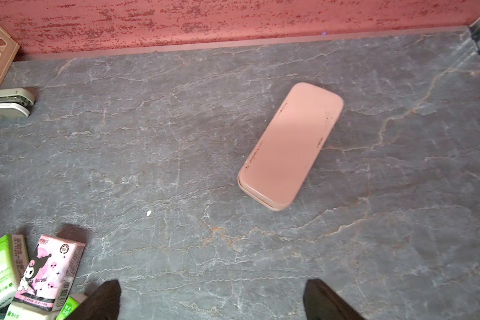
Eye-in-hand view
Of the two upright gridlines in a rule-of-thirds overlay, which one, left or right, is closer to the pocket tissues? left
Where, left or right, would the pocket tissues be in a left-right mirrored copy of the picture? right
